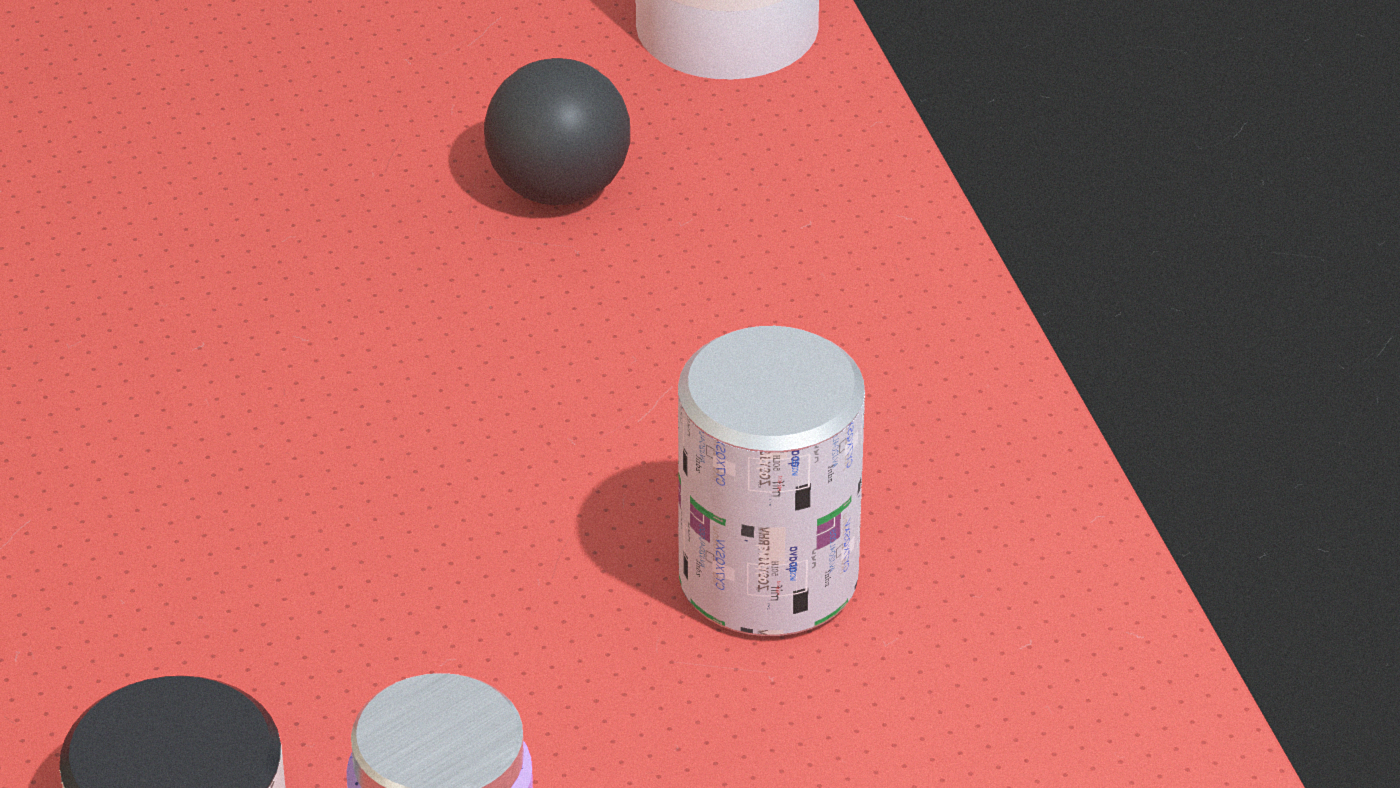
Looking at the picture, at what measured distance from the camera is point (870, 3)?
360.9cm

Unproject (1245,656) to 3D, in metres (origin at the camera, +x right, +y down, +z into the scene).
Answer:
(0.395, 0.190, 3.016)

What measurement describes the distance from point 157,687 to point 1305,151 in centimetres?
198.8

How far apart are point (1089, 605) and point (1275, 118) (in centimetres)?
183.4

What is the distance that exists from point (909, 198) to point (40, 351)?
1.311 ft

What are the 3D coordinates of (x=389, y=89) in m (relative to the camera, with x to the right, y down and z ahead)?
(-0.147, -0.144, 1.969)

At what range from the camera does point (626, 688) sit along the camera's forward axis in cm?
167.5

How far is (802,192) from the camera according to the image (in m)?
1.911

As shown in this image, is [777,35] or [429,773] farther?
[777,35]

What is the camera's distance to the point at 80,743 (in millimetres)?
1604

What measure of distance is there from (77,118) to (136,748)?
1.463 ft

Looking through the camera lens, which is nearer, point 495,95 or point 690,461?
point 690,461

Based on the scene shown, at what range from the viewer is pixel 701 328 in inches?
72.44

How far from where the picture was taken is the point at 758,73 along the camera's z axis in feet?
6.482

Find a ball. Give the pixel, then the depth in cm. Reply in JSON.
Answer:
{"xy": [557, 131], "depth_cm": 185.8}

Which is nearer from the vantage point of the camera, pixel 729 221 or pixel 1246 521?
pixel 729 221

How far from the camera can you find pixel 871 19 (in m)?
3.591

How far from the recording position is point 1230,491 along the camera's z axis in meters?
3.146
